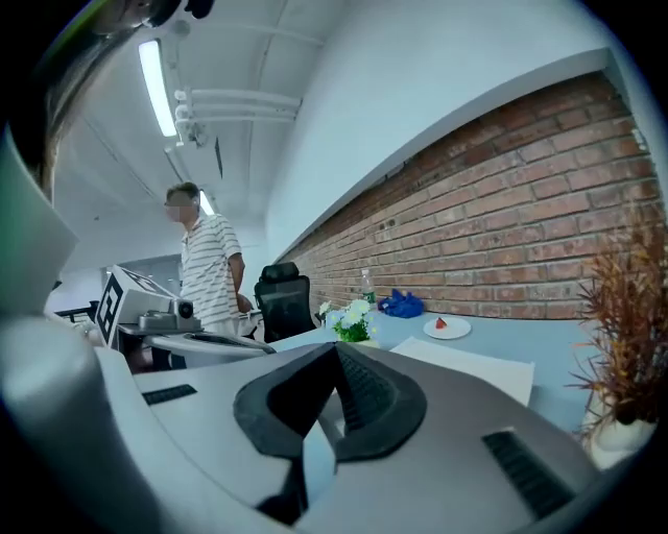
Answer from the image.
Question: At what distance from the camera does pixel column 481, row 250 appear?
Answer: 423 millimeters.

Question: Given pixel column 273, row 147 and pixel column 460, row 151, return the one closer to the camera.
Answer: Pixel column 460, row 151.

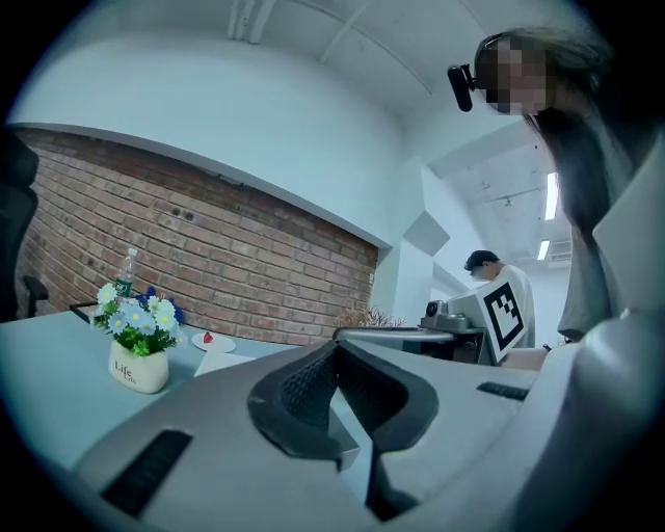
Question: At what distance from the camera does pixel column 303, row 274 appear?
Answer: 783 millimeters.

Question: Given pixel column 432, row 236 and pixel column 357, row 361, return the one closer to the camera.
Answer: Pixel column 357, row 361.

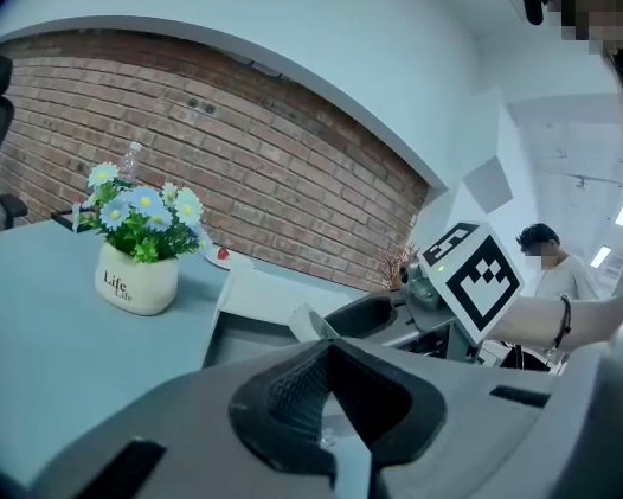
Question: At what distance from the camera does pixel column 403, row 321 appear?
Answer: 128 millimeters.

Question: Given pixel column 186, row 270 and pixel column 423, row 286, return the one closer to the camera.
Answer: Pixel column 423, row 286.

